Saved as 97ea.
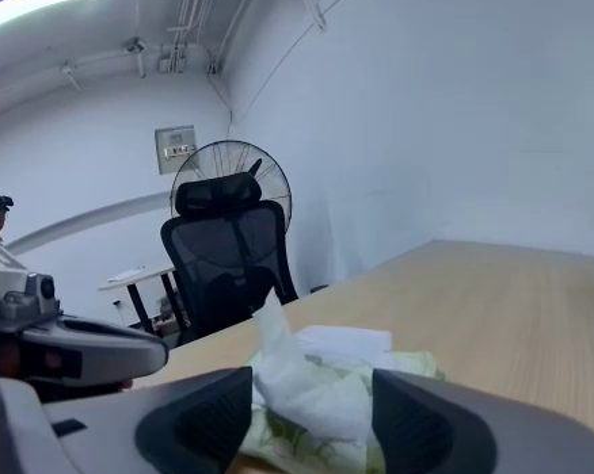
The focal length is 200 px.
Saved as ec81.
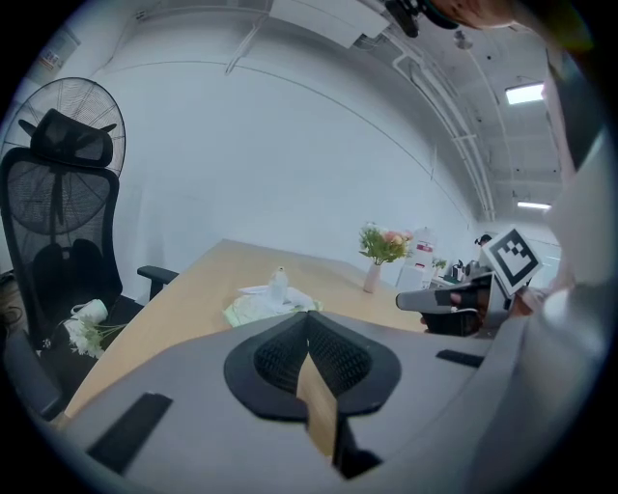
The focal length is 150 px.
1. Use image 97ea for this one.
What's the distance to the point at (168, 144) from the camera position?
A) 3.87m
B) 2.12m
B)
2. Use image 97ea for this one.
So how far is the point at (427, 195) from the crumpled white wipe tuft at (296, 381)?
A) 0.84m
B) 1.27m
A)
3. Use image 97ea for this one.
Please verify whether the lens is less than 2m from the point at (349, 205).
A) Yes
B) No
A)
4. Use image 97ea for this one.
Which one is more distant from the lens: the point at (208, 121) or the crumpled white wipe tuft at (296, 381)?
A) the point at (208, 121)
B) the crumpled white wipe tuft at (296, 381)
A)
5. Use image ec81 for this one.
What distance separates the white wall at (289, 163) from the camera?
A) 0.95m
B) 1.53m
A)
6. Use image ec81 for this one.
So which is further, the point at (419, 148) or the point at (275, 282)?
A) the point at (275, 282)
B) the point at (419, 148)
B)
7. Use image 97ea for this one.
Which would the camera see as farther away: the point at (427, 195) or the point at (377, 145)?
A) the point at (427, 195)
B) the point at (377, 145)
B)
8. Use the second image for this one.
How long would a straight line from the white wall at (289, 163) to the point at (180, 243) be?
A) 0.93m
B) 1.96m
A)
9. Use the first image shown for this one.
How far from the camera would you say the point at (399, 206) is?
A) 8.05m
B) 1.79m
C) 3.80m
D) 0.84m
D)
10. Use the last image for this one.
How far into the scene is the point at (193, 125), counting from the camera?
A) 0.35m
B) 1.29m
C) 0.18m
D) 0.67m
D)
